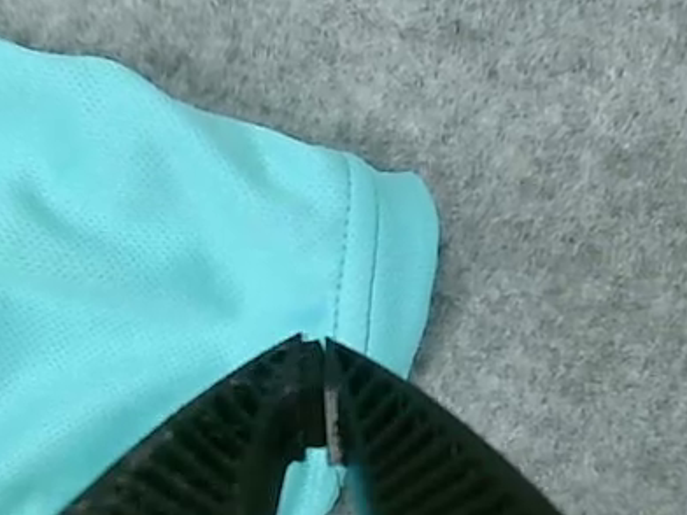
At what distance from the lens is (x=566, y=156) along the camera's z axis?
0.708ft

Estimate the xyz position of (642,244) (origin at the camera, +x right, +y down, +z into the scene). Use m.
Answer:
(0.083, -0.004, 0.222)

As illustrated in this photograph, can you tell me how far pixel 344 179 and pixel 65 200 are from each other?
0.07 metres

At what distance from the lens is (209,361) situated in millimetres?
195

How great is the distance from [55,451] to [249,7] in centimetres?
11.8

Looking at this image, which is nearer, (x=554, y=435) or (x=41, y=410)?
(x=41, y=410)

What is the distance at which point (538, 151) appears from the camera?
0.704 feet

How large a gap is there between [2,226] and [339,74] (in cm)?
9.0

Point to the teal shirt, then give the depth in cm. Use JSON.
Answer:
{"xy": [53, 272], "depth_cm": 18.8}

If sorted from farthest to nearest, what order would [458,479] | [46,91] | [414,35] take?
1. [414,35]
2. [46,91]
3. [458,479]

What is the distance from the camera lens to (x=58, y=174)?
7.32 inches

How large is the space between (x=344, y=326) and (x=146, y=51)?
83 mm

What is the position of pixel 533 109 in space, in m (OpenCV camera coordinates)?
(0.051, -0.039, 0.213)

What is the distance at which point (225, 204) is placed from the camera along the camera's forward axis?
18.8 centimetres

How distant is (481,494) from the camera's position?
9.6 cm

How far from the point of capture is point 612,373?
0.735 ft

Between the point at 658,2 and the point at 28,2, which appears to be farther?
the point at 658,2

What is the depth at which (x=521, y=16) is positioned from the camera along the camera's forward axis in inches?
8.25
